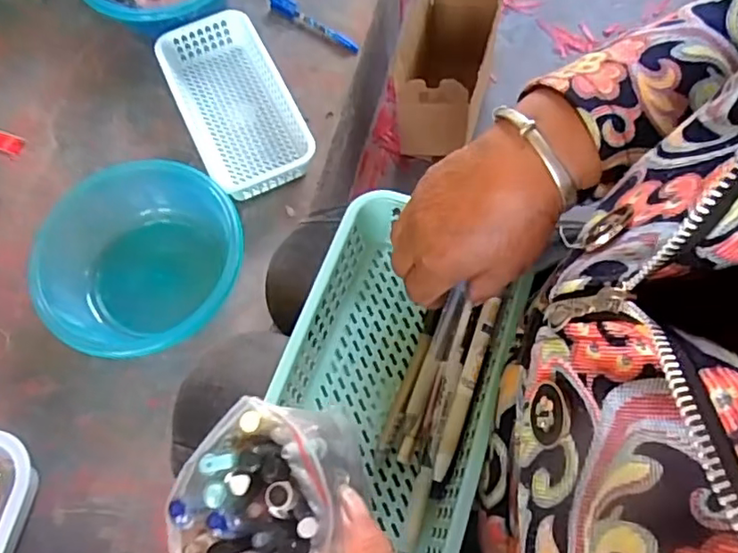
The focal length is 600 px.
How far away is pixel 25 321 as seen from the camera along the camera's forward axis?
0.72 meters

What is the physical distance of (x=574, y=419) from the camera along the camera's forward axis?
0.698ft

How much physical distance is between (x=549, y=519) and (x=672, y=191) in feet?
0.42

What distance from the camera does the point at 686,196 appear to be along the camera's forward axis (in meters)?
0.21

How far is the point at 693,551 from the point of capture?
166 millimetres

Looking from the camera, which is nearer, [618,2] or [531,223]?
[531,223]

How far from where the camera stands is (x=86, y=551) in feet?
2.00

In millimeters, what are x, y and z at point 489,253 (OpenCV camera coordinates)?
(65, -12, 321)

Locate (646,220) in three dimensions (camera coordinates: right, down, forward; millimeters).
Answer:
(101, -20, 219)

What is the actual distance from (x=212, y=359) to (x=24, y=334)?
1.290 ft

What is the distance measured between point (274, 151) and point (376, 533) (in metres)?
0.60

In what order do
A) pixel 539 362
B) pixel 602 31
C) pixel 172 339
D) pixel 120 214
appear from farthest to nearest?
pixel 602 31 > pixel 120 214 > pixel 172 339 > pixel 539 362

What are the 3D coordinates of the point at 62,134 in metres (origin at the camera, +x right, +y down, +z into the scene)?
(-0.415, -0.193, 0.812)

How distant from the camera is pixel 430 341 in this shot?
0.40 meters

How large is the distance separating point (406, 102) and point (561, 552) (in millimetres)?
734

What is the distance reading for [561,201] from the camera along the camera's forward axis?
11.97 inches

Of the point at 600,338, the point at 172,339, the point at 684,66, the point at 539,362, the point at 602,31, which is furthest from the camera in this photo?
the point at 602,31

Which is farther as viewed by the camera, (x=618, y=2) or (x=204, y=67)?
(x=618, y=2)

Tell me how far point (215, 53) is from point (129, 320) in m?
0.40

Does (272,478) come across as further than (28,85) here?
No

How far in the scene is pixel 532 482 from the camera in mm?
226

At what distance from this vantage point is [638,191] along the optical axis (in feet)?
0.79

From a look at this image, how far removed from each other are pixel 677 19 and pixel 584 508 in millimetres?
264
